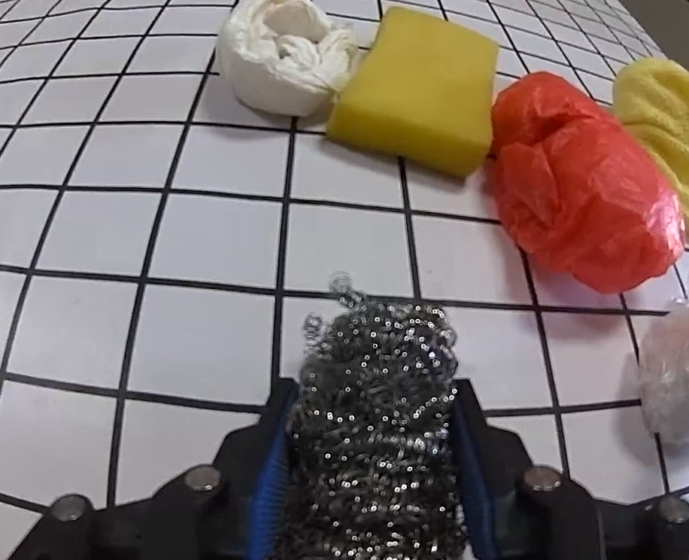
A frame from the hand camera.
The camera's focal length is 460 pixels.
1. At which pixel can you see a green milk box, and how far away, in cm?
The camera can't see the green milk box from here.
2. At which pixel can you see a steel wool scourer, and how far away, in cm?
x=374, y=451, 9.7 cm
